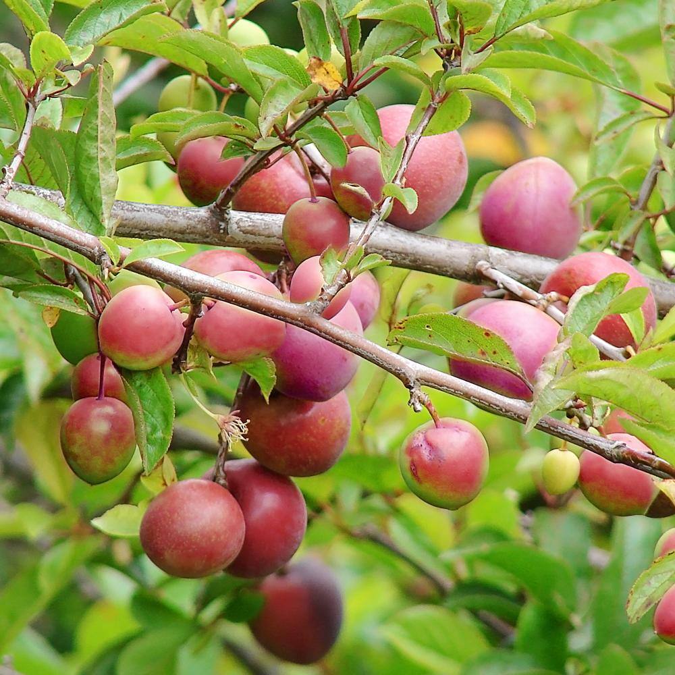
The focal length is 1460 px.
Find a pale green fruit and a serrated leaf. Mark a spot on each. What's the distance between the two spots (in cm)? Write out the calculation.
Pale green fruit: at (559, 471), depth: about 39.7 cm
Serrated leaf: at (454, 339), depth: about 38.4 cm
Gap across the image: about 4.7 cm
Depth gap = 39.7 - 38.4 = 1.3 cm
Straight-line distance = sqrt(gap across the image^2 + depth gap^2) = sqrt(4.7^2 + 1.3^2) = 4.9 cm
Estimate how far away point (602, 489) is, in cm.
40.4
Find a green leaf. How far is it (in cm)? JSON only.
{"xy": [98, 150], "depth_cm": 37.7}
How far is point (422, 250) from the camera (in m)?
0.449
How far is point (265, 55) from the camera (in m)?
0.390
